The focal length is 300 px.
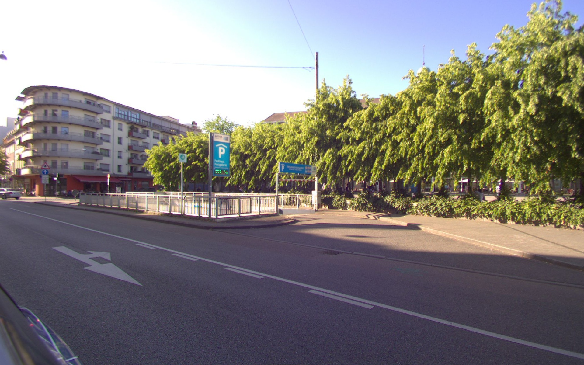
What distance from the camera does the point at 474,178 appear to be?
13.6 m

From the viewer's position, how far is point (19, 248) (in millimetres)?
7678

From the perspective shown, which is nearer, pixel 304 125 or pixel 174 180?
pixel 304 125

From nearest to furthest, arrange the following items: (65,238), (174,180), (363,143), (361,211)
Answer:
(65,238)
(363,143)
(361,211)
(174,180)

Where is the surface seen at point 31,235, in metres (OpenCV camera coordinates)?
(-8.26, 1.68, 9.77)

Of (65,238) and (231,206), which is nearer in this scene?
(65,238)

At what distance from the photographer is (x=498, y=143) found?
39.3 feet

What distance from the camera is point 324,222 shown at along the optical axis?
13.7m

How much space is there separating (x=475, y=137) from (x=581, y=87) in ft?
12.5

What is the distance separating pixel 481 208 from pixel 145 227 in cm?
1413

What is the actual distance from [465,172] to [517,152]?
2434 mm

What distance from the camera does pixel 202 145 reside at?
108ft

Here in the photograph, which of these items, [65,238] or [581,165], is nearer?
[65,238]

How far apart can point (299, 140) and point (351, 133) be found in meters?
4.93

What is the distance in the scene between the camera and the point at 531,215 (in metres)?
11.4

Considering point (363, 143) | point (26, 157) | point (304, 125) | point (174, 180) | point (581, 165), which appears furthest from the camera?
point (26, 157)

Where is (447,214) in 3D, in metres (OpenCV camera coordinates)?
(7.50, 1.50, 14.24)

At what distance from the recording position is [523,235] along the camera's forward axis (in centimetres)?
939

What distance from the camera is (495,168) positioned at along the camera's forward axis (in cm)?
1194

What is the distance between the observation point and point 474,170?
45.6 feet

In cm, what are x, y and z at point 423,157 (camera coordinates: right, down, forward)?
(669, -117, 1490)

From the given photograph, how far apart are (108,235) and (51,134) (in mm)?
54858

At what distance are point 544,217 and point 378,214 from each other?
694 centimetres
